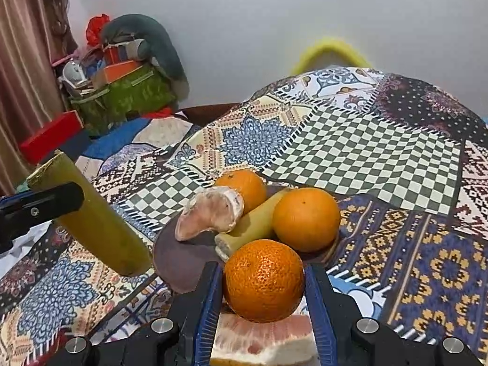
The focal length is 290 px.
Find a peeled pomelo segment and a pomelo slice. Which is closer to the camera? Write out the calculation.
Peeled pomelo segment: at (211, 213), depth ≈ 28.6 cm
Pomelo slice: at (265, 340), depth ≈ 19.3 cm
Compare the depths: 19.3 < 28.6
Answer: pomelo slice
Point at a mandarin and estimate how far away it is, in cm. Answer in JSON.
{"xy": [264, 279], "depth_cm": 11.3}
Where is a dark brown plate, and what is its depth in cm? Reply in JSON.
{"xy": [176, 265], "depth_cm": 28.2}
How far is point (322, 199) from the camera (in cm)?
26.0
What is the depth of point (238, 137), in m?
0.511
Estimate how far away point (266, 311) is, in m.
0.112
